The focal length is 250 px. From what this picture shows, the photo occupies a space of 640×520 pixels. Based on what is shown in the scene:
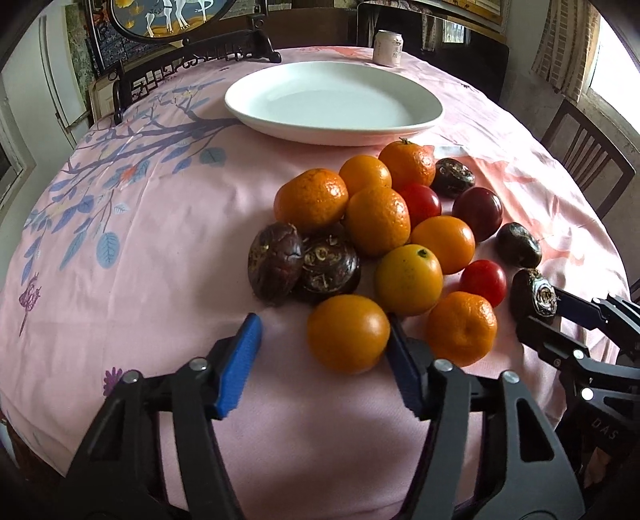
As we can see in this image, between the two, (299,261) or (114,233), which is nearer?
(299,261)

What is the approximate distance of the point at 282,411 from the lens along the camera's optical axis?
9.6 cm

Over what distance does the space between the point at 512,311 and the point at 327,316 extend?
0.123m

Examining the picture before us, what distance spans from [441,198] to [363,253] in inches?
3.76

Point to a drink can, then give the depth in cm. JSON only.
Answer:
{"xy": [389, 48], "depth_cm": 38.0}

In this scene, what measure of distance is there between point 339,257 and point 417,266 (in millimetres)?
39

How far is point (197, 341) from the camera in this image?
11.5 centimetres

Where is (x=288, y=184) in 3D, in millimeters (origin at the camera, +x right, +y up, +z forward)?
(-18, 39, 135)

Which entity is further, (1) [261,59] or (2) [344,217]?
(1) [261,59]

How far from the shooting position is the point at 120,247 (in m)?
0.147

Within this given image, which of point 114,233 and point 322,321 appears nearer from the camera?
point 322,321

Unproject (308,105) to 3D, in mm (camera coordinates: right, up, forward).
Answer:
(-14, 176, 254)

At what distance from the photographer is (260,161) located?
0.650 feet

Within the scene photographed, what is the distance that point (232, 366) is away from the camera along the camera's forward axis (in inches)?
3.01

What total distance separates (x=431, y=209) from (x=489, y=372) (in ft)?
0.346

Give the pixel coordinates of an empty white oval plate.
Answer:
[432, 116]

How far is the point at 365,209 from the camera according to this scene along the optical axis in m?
0.126

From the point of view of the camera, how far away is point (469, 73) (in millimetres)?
1037

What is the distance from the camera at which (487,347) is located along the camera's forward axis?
91 mm
